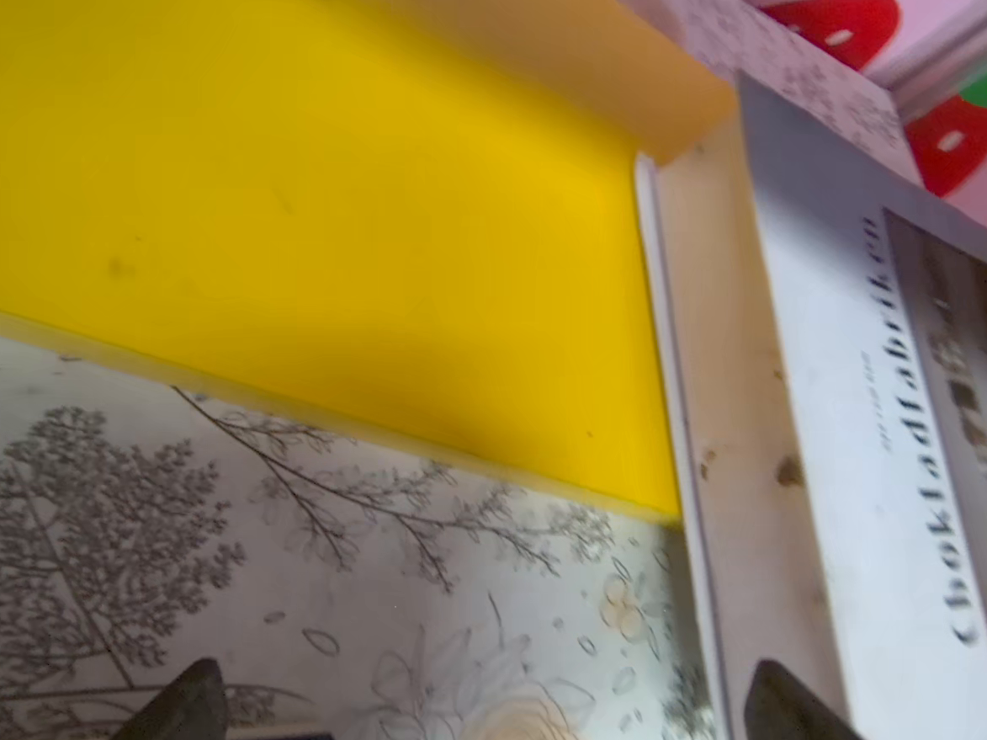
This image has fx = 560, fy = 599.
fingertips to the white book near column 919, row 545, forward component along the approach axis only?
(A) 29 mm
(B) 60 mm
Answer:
B
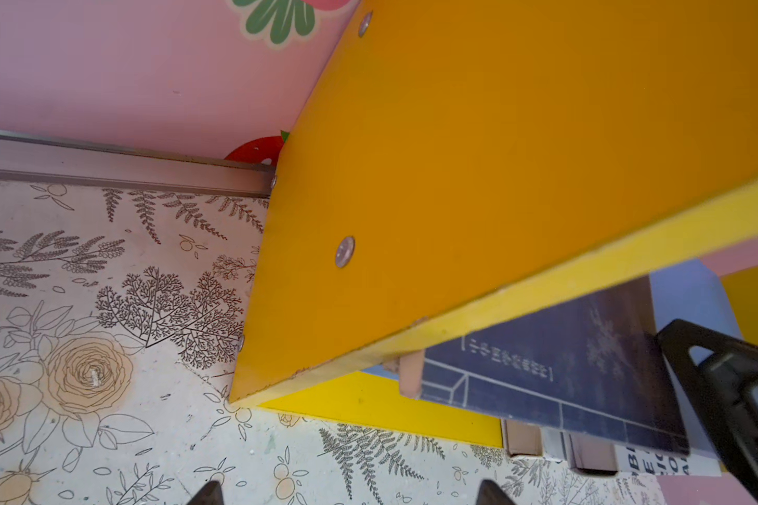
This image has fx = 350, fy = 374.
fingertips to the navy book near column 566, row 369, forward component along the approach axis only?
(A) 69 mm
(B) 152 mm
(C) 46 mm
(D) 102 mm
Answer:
C
